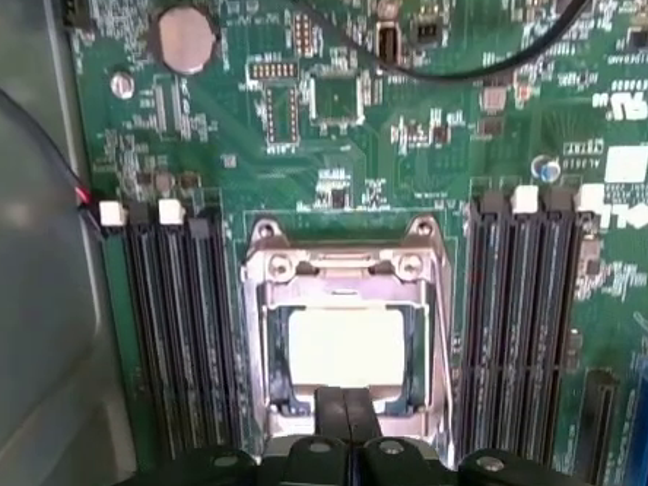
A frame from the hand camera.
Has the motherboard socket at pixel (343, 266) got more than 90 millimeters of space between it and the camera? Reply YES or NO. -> YES
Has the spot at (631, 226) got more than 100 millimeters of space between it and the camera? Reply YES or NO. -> YES
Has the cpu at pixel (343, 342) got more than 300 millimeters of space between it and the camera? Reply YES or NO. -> NO
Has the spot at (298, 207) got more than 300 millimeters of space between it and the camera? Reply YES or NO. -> NO
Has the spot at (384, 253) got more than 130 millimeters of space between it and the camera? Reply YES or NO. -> YES
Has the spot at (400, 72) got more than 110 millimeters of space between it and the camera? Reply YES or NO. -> YES
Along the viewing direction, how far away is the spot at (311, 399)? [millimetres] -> 221
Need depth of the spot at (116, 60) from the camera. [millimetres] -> 190
